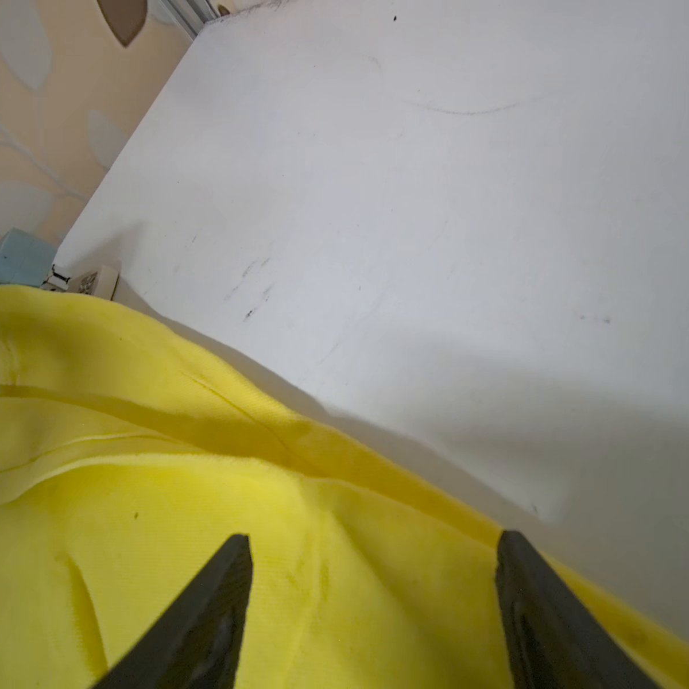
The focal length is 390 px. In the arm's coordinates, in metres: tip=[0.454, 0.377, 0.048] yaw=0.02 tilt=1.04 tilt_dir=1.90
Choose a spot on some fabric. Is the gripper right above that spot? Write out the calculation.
Fabric: at (93, 477)
Spot straight below the gripper: (408, 561)
Error right in the image ≈ -0.172 m
Error up in the image ≈ 0.034 m
Image right, in the arm's axes = (cos(yaw), sin(yaw)) = (cos(0.02), sin(0.02)) = (1.000, 0.020)
Image up, in the arm's axes = (-sin(yaw), cos(yaw)) = (-0.020, 1.000)
Move = error right * image right + error up * image up = -0.172 * (1.000, 0.020) + 0.034 * (-0.020, 1.000) = (-0.173, 0.031) m
Target = tip + move = (0.454, 0.377) + (-0.173, 0.031) = (0.281, 0.408) m
Distance to move = sqrt((-0.173)^2 + 0.031^2) = 0.176 m
Lined up (within 0.02 m)? 0.176 >= 0.02, so no
